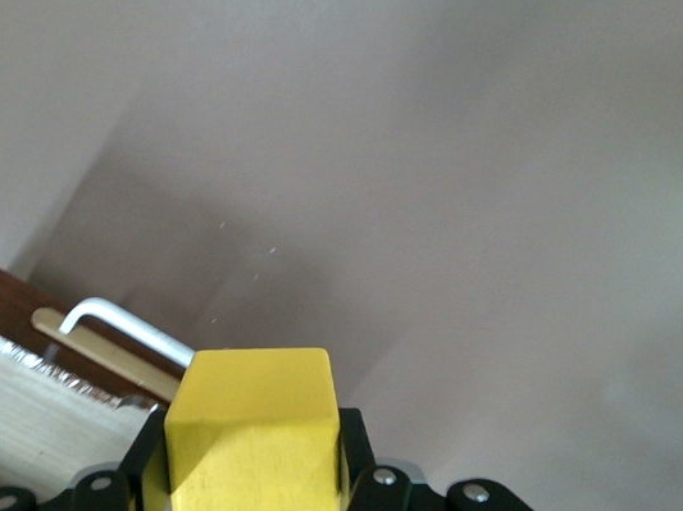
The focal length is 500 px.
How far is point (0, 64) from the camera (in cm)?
43.1
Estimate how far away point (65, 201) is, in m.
0.47
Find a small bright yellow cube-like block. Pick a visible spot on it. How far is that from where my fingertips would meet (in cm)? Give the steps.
Where the fingertips would meet: at (254, 433), depth ≈ 16.4 cm
Small bright yellow cube-like block: at (251, 423), depth ≈ 13.3 cm
Forward = object depth - fingertip depth = 13.3 - 16.4 = -3.1 cm
Right of the fingertips ≈ 0.1 cm
Down from the fingertips ≈ -1.4 cm
Total distance = sqrt(forward^2 + right^2 + down^2) = sqrt((-3.1)^2 + 0.1^2 + (-1.4)^2) = 3.4 cm
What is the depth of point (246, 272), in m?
0.50
